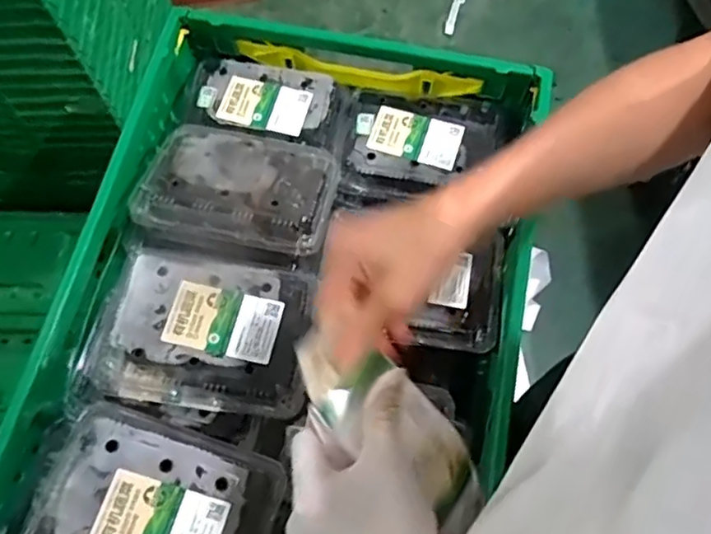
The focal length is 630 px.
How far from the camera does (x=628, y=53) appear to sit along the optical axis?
1.592m

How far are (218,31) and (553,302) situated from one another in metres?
0.972

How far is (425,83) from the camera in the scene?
65.7 centimetres

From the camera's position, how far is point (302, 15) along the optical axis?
1684mm

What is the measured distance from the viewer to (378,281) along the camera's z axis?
35.9 centimetres

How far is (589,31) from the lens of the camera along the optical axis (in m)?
1.586

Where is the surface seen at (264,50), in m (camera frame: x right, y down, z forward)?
(-0.095, -0.226, 0.661)

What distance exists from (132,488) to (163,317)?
0.426ft

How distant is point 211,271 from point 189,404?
0.369 ft

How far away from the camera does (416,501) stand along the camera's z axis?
34.0cm

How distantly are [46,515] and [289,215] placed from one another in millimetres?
296

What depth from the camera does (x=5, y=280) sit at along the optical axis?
43.09 inches

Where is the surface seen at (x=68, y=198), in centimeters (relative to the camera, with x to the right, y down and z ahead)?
(-50.1, -12.0, 110.2)

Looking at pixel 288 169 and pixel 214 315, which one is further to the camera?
pixel 288 169

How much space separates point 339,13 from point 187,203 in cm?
129.2

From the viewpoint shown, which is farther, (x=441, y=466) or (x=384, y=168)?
(x=384, y=168)

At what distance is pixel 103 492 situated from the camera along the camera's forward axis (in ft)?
1.495

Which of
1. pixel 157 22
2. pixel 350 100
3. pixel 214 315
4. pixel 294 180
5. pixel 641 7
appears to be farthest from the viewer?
pixel 641 7

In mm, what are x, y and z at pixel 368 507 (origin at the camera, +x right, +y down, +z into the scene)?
(7, 123, 325)

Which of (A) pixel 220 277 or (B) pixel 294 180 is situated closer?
(A) pixel 220 277

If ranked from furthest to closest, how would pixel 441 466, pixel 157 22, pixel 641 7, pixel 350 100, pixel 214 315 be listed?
pixel 641 7 → pixel 157 22 → pixel 350 100 → pixel 214 315 → pixel 441 466

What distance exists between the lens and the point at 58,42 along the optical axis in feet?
2.504

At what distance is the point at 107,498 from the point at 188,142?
31.1 cm
